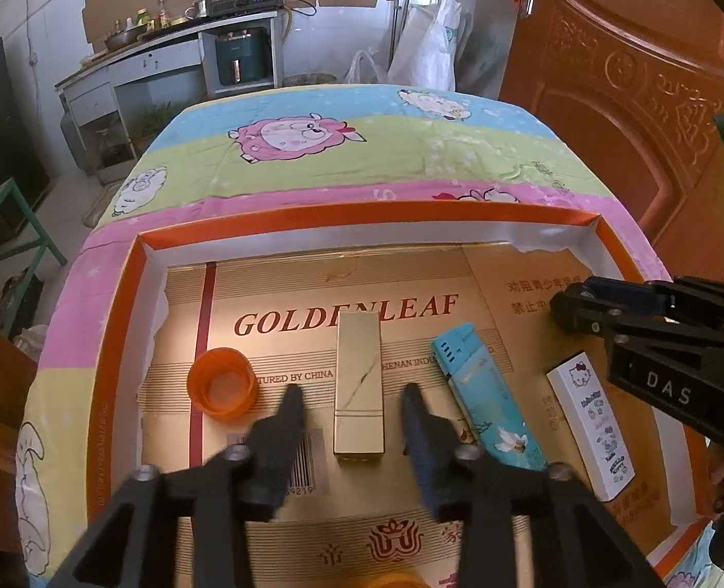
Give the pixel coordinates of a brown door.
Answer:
(641,106)

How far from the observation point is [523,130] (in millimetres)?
340

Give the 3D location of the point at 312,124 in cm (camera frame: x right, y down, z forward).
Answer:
(-4.9, -17.5, 28.8)

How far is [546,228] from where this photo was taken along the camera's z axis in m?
0.18

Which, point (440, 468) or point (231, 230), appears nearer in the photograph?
point (440, 468)

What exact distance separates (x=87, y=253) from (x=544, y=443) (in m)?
0.32

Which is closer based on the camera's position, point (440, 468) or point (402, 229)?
point (440, 468)

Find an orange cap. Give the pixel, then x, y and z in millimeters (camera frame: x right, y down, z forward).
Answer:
[222,384], at (-61, 39, 125)

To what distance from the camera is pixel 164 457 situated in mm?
104

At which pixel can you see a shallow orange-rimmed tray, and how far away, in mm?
(117, 312), 115 mm

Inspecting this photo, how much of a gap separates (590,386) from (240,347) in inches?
6.69

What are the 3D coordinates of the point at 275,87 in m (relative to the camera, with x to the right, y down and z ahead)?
(-0.385, -0.941, 1.172)

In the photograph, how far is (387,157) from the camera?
0.814ft

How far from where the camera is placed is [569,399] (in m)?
0.12

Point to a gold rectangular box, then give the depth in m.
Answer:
[358, 384], 0.112 m

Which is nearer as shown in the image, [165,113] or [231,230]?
[231,230]

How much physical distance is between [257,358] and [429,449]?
3.52 inches

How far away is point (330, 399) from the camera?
12.6 centimetres

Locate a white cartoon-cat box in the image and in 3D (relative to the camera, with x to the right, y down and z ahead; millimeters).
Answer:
(593, 425), at (108, 59, 109)

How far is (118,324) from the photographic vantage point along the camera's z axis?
11.4cm

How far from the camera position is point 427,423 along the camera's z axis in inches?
3.57

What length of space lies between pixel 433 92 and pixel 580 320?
0.39 m

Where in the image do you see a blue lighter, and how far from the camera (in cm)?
(487,394), 11.7 cm
